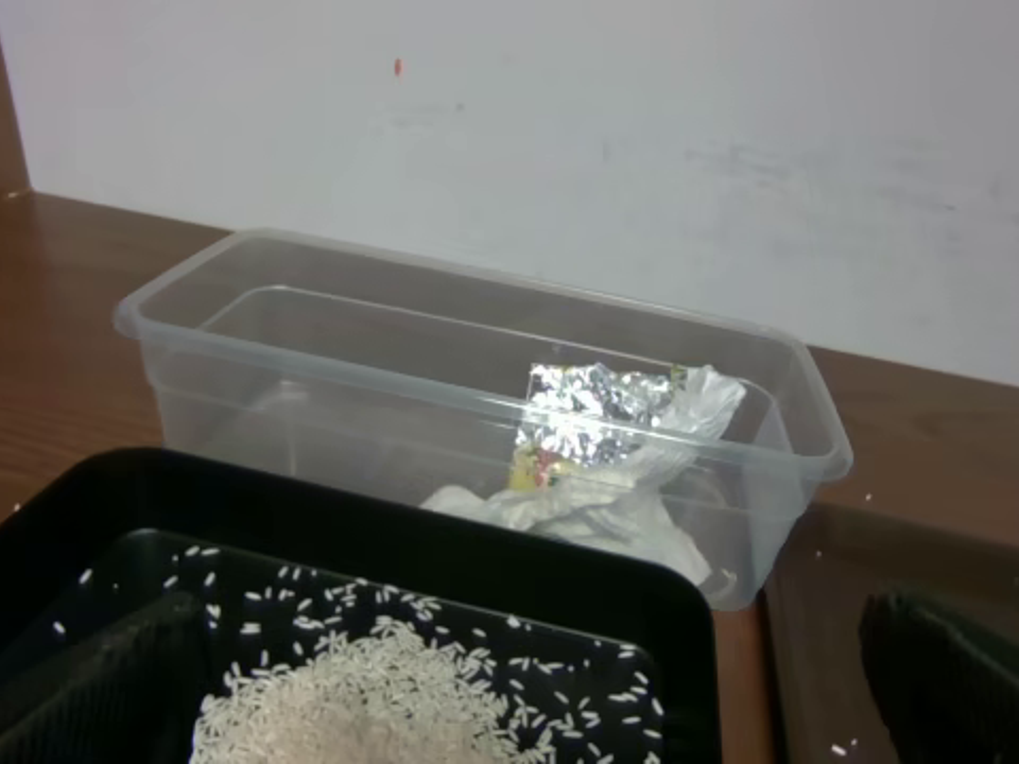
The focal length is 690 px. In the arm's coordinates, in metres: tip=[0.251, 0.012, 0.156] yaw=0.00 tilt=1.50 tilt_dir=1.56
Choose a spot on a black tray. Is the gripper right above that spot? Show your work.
Black tray: pixel (145, 501)
Spot straight below the gripper: below the picture
Gap right in the picture ≈ -0.154 m
Gap up in the picture ≈ 0.174 m
Picture right, in the arm's axes = (cos(yaw), sin(yaw)) = (cos(0.00), sin(0.00)) = (1.000, 0.000)
Picture up, in the arm's axes = (-sin(yaw), cos(yaw)) = (0.000, 1.000)
Move = gap right × picture right + gap up × picture up = -0.154 × (1.000, 0.000) + 0.174 × (0.000, 1.000) = (-0.154, 0.174) m
Target = tip + move = (0.251, 0.012) + (-0.154, 0.174) = (0.097, 0.186) m
Distance to move = √((-0.154)² + 0.174²) = 0.232 m
Lined up (within 0.02 m)? 0.232 ≥ 0.02, so no
